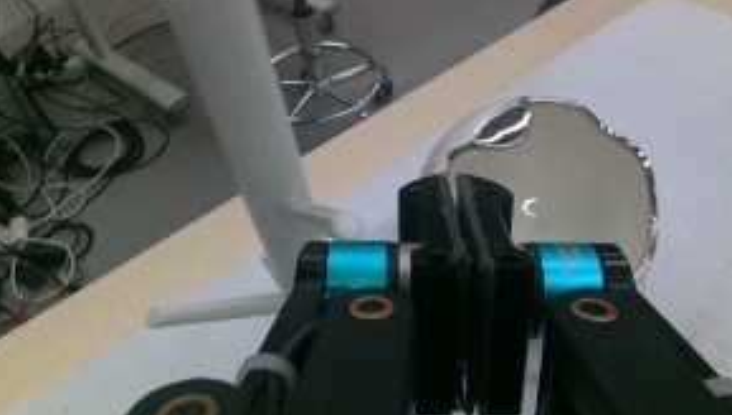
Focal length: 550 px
In camera coordinates, the post at (239, 130) has a depth of 0.16 m.
From where the picture was taken, the bowl at (568, 163) is about 0.32 m away.
Along the camera's viewing axis, the spot at pixel (723, 82) is 0.47 m out.
Of the spot at pixel (730, 97) and the spot at pixel (206, 6), the camera is farther from the spot at pixel (730, 97).
Comparing the spot at pixel (191, 117) with the spot at pixel (490, 309), the nearer to the camera is the spot at pixel (490, 309).
Between the spot at pixel (206, 6) and the bowl at (568, 163), the distance is 0.24 m.
